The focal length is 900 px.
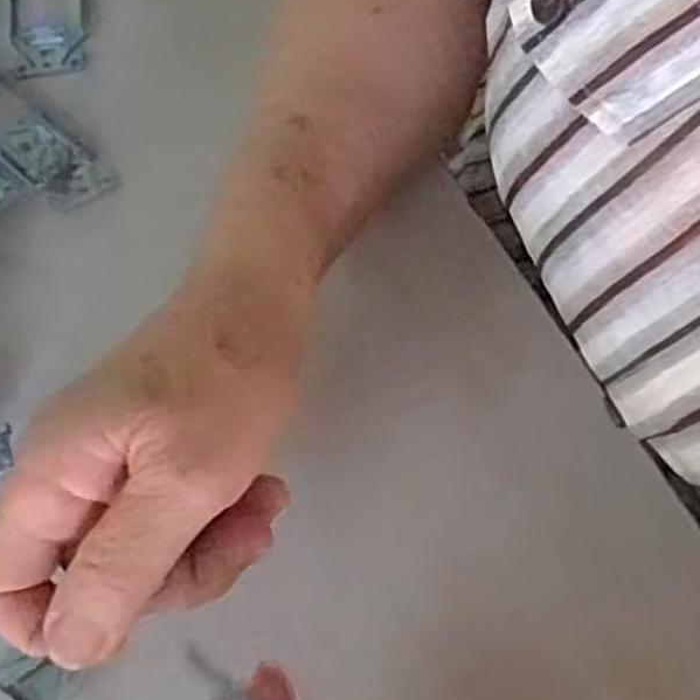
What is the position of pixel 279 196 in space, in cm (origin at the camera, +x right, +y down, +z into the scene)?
(-2.4, -5.3, 30.6)

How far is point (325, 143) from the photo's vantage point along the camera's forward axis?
1.061ft

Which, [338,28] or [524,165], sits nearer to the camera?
[524,165]

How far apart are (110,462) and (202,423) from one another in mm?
29

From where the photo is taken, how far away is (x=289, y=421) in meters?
0.275

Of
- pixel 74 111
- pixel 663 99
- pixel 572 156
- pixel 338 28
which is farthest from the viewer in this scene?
pixel 74 111

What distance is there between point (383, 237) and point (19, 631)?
210mm

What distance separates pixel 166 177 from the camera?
0.381 meters

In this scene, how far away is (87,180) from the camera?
15.61 inches

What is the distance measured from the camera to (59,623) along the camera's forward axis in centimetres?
25.4

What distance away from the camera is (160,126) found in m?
0.390

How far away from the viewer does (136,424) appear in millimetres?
253

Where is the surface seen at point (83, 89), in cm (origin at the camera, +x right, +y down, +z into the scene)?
(-12.7, -12.4, 41.8)

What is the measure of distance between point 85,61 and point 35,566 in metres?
0.261

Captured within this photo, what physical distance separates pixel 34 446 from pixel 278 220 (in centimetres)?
10.9

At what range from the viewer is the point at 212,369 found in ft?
0.865

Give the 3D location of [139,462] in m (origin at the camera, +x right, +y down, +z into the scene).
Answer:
(-0.060, 0.032, 0.253)

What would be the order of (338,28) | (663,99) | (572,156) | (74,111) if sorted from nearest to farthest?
(663,99), (572,156), (338,28), (74,111)

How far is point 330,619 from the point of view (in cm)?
31.9

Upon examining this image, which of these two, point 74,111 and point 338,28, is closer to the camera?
point 338,28

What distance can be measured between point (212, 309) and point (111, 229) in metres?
0.131

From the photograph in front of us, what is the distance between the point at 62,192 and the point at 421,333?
0.170 meters
